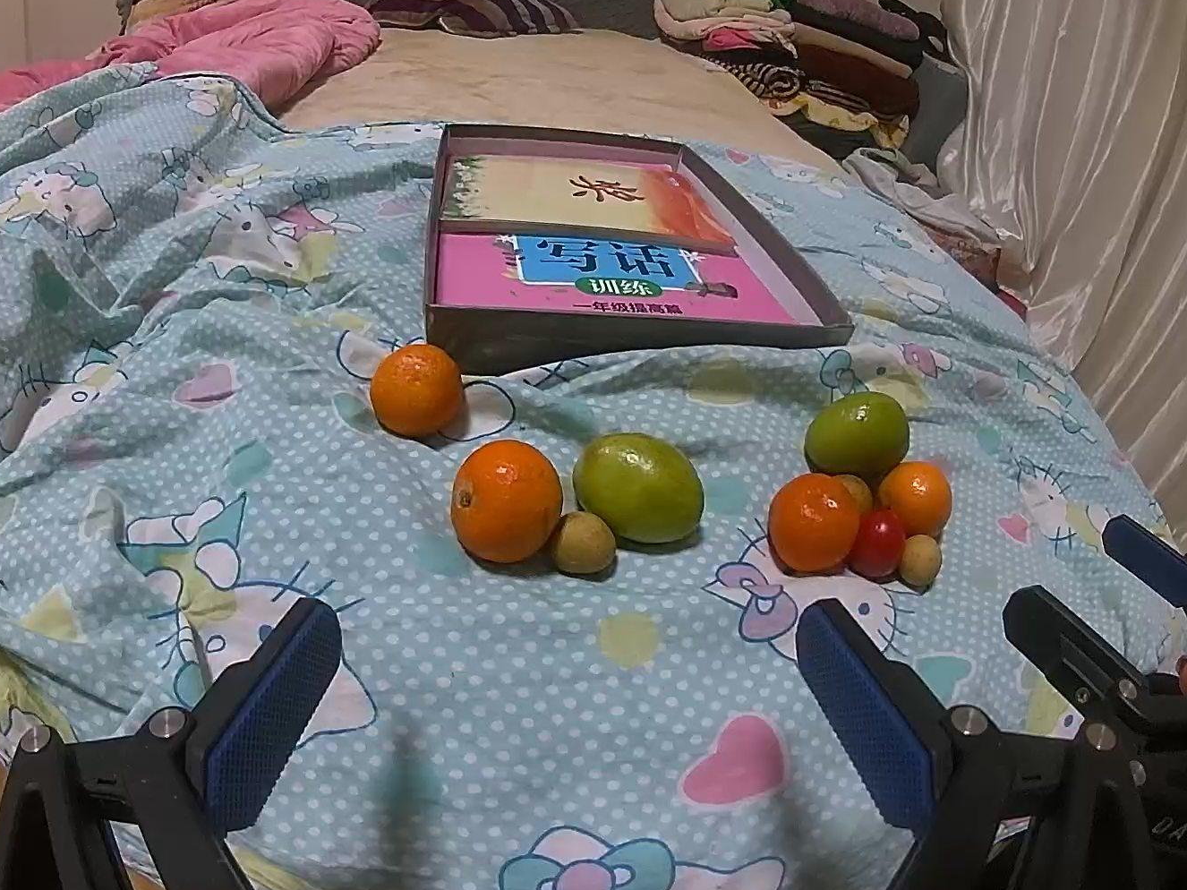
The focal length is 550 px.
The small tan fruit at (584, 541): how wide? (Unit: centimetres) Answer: 2.3
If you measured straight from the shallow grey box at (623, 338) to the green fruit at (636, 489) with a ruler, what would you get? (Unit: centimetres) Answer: 8.1
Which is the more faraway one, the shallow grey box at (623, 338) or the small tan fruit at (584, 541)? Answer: shallow grey box
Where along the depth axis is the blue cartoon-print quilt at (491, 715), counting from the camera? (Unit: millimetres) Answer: 144
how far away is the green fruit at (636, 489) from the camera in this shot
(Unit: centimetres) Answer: 19.2
